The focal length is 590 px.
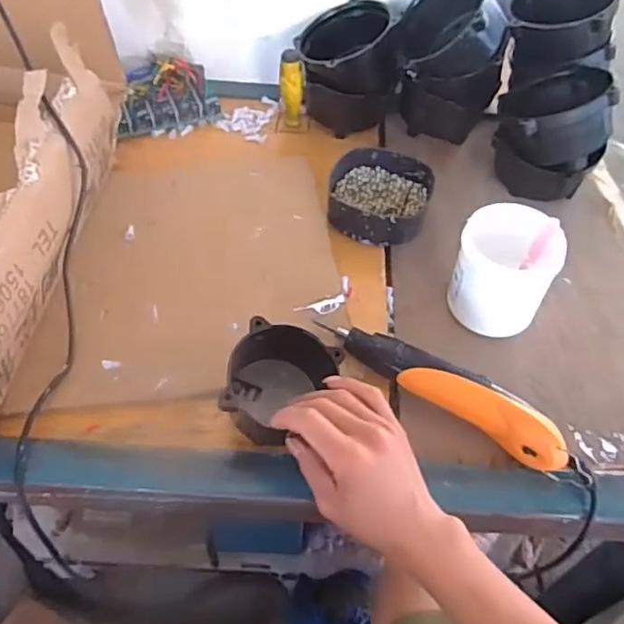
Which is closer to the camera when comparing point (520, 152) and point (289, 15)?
point (520, 152)

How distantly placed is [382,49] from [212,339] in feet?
1.444

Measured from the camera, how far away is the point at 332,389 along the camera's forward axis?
0.487 metres

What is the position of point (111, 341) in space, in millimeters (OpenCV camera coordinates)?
(-201, 30, 594)

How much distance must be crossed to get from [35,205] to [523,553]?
39.35 inches

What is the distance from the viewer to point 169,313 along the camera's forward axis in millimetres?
622

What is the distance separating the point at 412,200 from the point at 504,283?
0.553 ft

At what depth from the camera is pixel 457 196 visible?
30.99 inches

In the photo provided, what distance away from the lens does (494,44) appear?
0.714m

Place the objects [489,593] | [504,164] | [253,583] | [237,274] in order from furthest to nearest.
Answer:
[253,583] → [504,164] → [237,274] → [489,593]

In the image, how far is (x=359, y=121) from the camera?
839 millimetres

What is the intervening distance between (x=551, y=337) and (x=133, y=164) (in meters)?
0.557

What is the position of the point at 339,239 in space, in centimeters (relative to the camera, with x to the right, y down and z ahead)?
(3.3, -8.5, 69.4)

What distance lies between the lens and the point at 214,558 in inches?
41.01

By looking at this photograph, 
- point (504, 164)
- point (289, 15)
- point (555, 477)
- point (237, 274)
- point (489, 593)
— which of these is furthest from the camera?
point (289, 15)

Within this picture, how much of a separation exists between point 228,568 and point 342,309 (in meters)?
0.643

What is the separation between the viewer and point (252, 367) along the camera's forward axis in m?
0.561

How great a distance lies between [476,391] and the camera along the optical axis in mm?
543

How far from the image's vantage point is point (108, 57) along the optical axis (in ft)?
2.315

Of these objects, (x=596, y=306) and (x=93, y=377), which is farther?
(x=596, y=306)

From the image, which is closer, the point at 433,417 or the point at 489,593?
the point at 489,593

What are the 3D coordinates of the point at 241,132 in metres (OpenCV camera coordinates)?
(-0.099, -0.253, 0.834)

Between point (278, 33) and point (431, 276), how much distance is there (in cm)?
44.4
